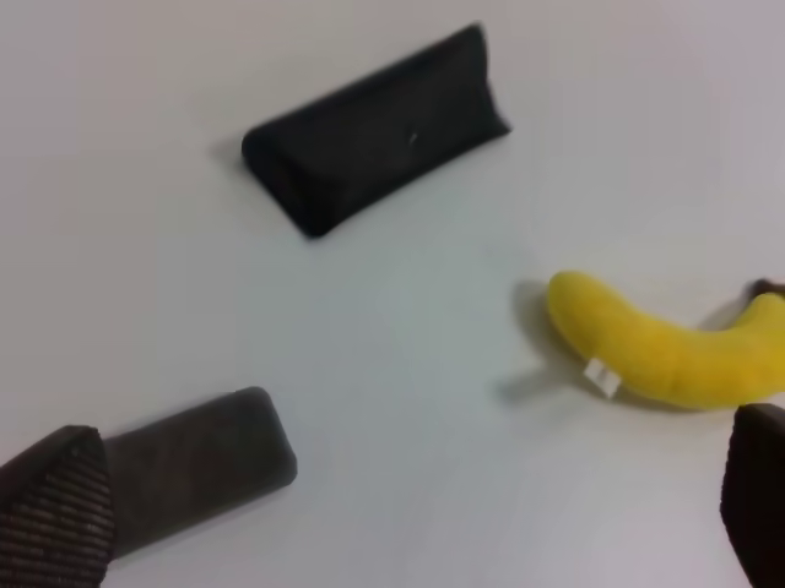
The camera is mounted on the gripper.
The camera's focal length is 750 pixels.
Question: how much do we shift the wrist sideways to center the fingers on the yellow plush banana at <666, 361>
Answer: That's 15.6 cm right.

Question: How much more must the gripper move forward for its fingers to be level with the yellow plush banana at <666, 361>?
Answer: Around 28.2 cm forward.

